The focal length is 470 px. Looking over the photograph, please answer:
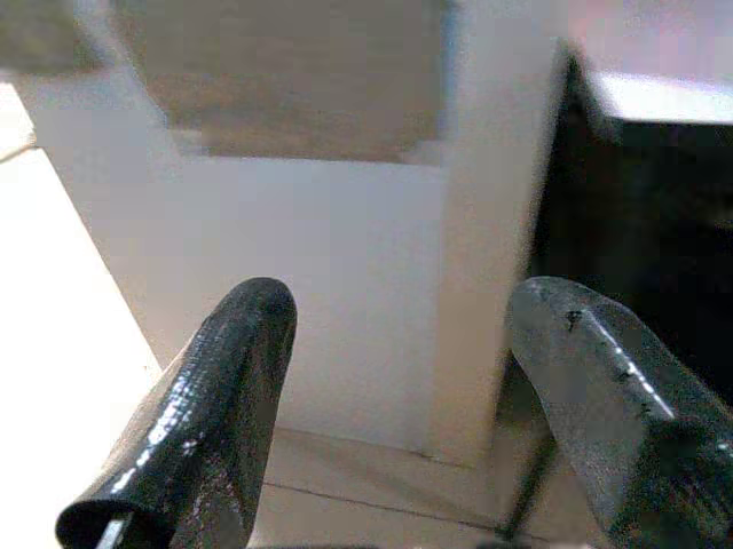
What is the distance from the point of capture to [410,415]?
795mm

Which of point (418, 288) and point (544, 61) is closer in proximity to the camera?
point (544, 61)

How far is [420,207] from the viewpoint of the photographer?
1.670ft

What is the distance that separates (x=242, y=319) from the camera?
0.249 ft

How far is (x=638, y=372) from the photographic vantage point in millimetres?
65

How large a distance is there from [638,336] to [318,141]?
44.9 centimetres

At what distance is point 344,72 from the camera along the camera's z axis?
0.428m

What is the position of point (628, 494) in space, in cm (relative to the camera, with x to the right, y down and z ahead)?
(3.8, 3.3, 6.7)

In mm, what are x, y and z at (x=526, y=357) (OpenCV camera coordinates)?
(34, 19, 99)

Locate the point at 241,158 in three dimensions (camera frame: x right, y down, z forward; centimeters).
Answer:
(-14.5, -12.8, 53.0)

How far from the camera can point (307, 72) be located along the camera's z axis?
437 mm

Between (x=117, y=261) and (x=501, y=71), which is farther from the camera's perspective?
(x=117, y=261)

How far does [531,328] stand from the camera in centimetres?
9.5

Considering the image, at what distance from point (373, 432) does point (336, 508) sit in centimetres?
14.3

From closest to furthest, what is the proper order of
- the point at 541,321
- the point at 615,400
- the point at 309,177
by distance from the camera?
the point at 615,400 < the point at 541,321 < the point at 309,177

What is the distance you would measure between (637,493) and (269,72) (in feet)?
1.511

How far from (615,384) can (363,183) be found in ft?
1.498

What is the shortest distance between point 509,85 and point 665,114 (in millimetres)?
157

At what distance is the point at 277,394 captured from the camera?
0.087 m

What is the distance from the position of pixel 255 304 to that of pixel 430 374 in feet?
2.142

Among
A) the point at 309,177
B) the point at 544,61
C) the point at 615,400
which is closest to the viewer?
the point at 615,400

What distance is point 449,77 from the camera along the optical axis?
41.0 cm
